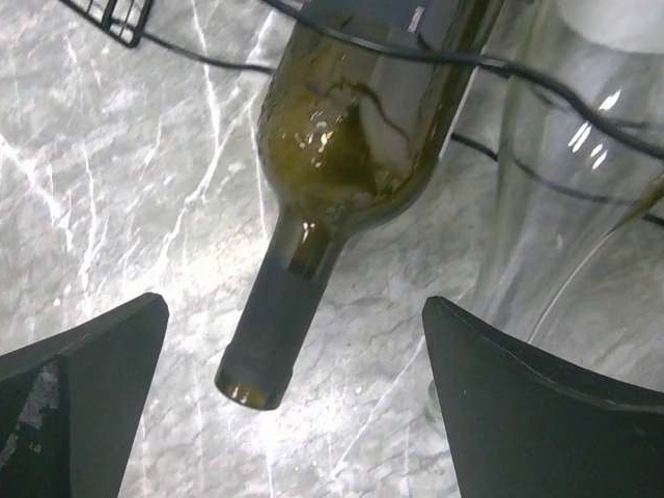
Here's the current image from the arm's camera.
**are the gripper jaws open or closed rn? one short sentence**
The gripper jaws are open.

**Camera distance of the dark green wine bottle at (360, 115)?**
15.7 centimeters.

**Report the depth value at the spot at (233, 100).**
23.9 centimeters.

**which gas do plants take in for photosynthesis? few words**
Carbon dioxide

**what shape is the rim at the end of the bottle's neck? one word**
Round

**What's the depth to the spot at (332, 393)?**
24.4 centimeters.

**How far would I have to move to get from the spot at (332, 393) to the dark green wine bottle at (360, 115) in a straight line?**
15.2 centimeters.

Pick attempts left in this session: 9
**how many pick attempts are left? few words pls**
9 attempts left

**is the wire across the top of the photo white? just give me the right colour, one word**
Black

